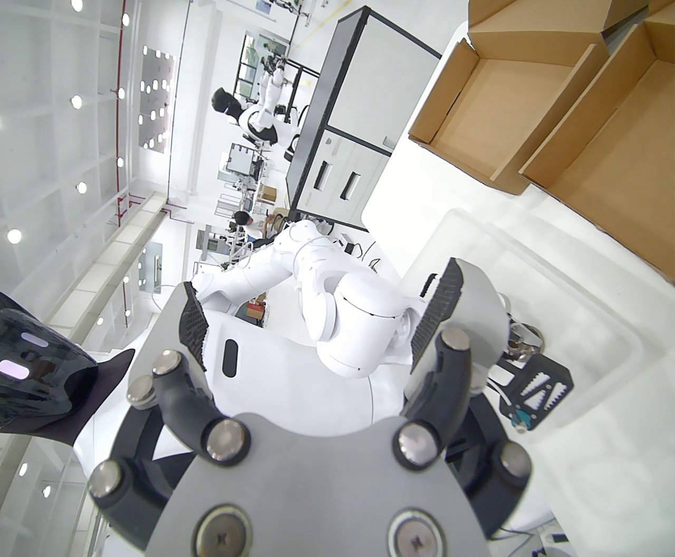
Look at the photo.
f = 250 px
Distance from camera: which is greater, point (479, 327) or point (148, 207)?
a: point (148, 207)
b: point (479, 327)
a: point (148, 207)
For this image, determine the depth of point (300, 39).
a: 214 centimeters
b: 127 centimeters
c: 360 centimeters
c: 360 centimeters
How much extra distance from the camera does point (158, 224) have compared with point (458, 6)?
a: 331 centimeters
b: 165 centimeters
a: 331 centimeters
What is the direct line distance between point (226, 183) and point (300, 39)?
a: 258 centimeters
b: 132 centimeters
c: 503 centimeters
a: 258 centimeters
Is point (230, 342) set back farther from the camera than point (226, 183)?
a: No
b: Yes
a: No
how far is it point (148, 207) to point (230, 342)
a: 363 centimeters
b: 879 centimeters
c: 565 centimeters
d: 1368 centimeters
c: 565 centimeters
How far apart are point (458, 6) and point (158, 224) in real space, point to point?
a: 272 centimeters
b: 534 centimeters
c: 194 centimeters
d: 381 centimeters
b: 534 centimeters
